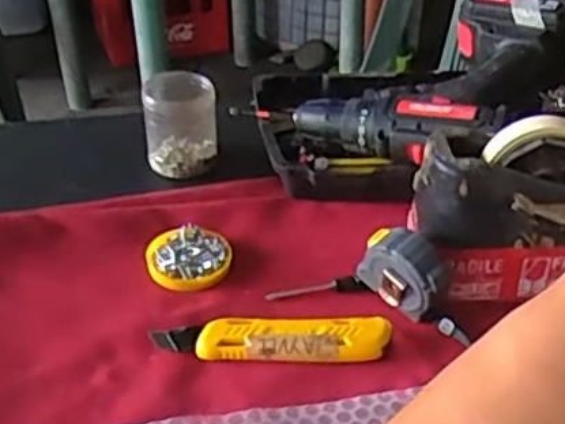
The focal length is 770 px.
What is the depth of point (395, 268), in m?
0.527
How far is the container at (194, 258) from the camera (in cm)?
57.0
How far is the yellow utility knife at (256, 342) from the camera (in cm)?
51.4
